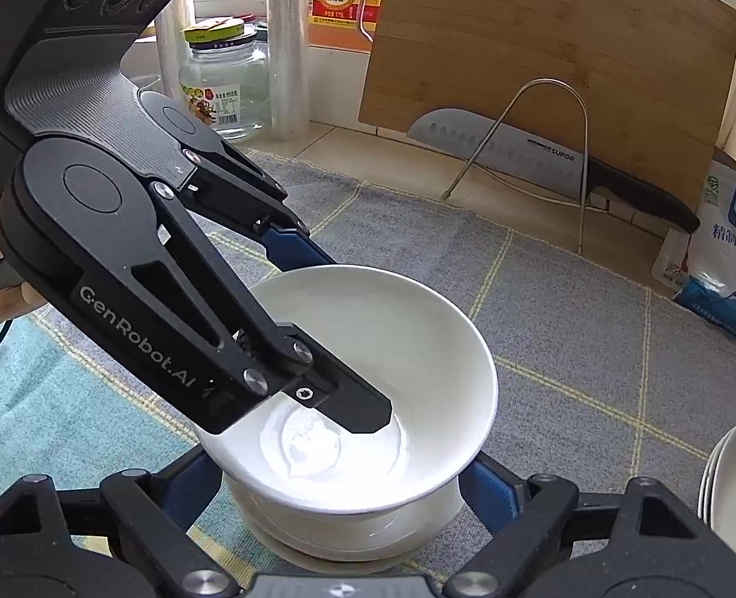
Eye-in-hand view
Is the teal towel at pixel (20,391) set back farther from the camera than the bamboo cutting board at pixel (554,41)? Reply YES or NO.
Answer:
NO
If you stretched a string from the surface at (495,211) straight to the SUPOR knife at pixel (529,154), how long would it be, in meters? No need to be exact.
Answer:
about 0.07 m
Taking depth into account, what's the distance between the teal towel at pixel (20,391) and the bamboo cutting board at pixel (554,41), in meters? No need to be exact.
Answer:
about 0.55 m
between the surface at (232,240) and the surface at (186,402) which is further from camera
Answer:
the surface at (232,240)
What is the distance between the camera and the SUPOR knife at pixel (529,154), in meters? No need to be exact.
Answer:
about 0.41 m
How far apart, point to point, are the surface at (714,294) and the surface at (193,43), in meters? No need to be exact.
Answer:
about 0.63 m
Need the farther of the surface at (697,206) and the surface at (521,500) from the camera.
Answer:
the surface at (697,206)
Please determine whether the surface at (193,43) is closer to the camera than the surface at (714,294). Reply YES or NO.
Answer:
NO
